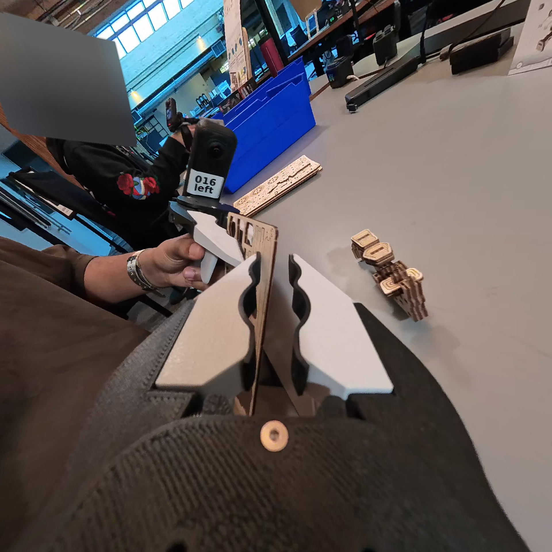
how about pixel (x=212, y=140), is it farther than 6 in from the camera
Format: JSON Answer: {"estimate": true}
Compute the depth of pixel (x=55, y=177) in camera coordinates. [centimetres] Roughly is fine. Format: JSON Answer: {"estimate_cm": 103}
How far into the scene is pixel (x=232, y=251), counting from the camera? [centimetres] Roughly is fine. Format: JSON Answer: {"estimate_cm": 18}
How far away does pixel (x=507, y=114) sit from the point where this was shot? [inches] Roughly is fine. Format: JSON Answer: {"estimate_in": 9}
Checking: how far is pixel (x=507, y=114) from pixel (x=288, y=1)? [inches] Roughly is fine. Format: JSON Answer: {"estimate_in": 273}
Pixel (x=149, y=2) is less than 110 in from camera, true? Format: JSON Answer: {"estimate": false}
